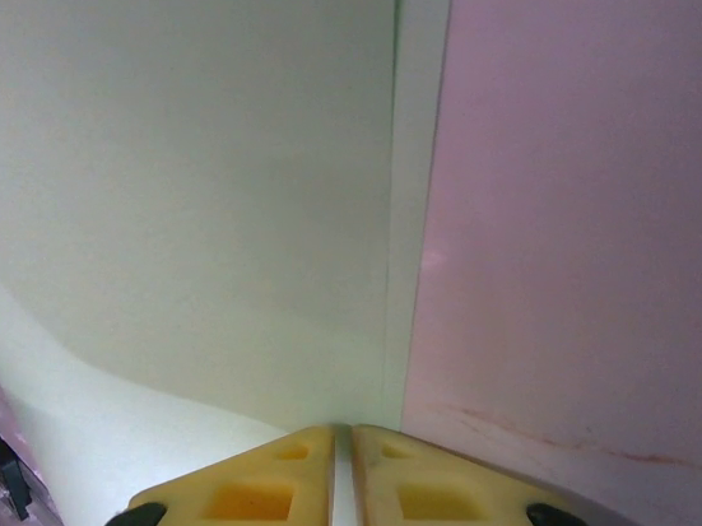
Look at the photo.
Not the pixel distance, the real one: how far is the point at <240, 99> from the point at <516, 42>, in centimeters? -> Close to 4cm.
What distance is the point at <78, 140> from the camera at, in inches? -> Estimated at 4in.
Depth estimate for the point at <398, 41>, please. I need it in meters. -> Its depth is about 0.06m.
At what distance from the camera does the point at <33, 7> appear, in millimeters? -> The point at <33, 7> sits about 80mm away.
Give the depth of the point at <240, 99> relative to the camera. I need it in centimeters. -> Around 7cm.
